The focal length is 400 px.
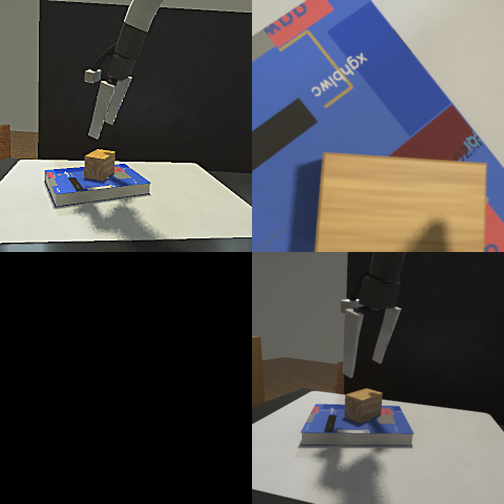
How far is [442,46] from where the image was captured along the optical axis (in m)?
0.267

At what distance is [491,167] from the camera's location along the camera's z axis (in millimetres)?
232

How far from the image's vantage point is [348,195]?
0.546ft

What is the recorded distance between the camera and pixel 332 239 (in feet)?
0.536

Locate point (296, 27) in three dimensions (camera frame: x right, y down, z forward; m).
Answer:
(-0.046, -0.056, 0.228)

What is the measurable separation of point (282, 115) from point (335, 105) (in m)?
0.029

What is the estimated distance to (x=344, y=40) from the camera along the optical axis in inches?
9.06

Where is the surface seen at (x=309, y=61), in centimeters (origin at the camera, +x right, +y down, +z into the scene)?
(-3.9, -3.6, 22.6)

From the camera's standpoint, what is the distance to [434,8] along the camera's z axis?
0.270 m

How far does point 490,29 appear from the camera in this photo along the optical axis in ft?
0.896

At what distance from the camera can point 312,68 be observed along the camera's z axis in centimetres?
22.6

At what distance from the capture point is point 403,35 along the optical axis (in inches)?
10.41

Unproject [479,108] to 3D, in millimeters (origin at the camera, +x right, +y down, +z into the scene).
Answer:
(69, -12, 265)
